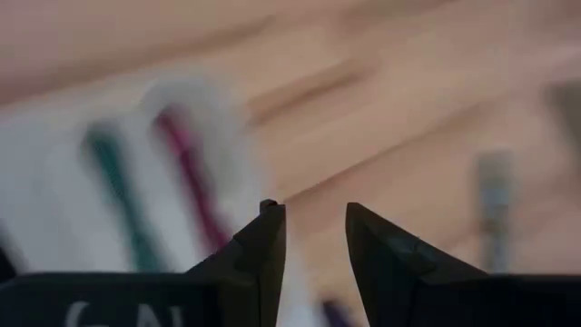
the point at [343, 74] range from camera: 293 mm
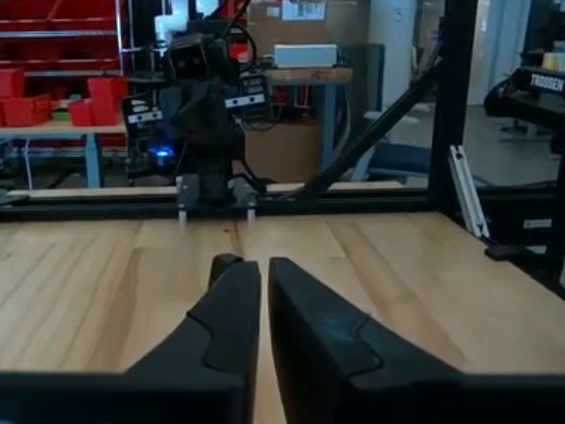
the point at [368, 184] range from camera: 923 mm
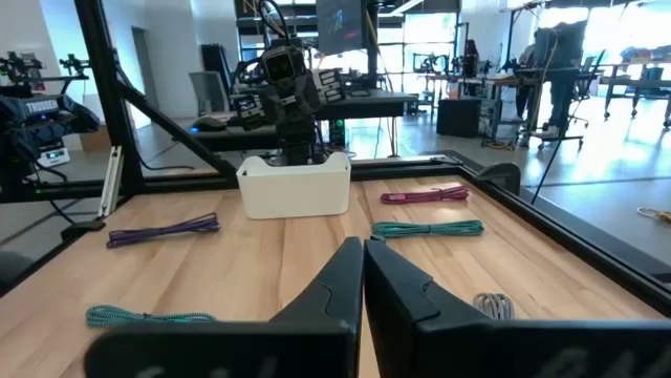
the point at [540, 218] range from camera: 516 mm
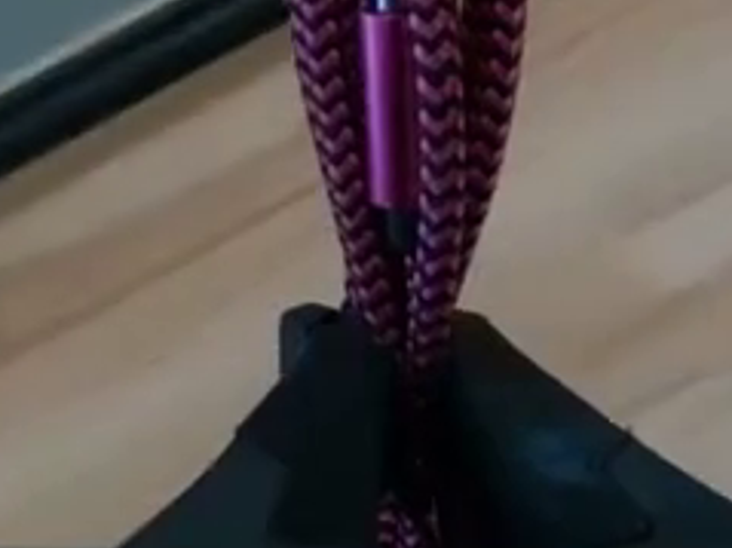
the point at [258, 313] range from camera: 333 mm
